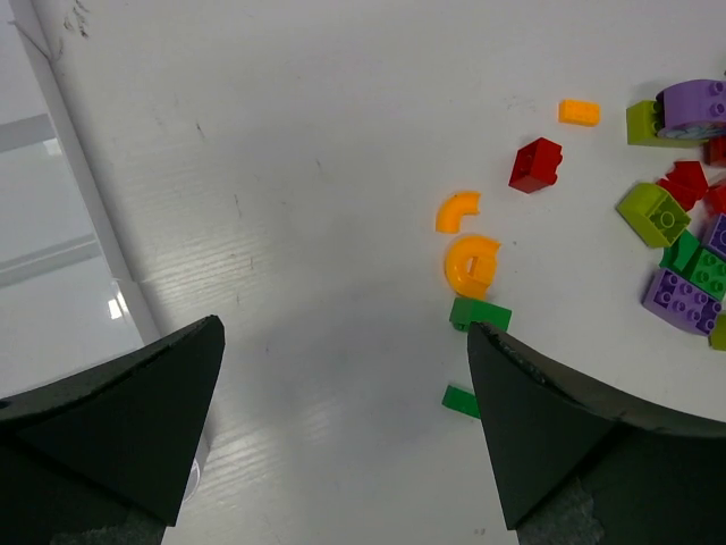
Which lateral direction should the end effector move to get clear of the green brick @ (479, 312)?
left
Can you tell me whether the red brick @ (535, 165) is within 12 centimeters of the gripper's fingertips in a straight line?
no
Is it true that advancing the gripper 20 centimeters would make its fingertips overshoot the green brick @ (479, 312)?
yes
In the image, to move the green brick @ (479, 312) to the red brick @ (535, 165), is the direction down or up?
up
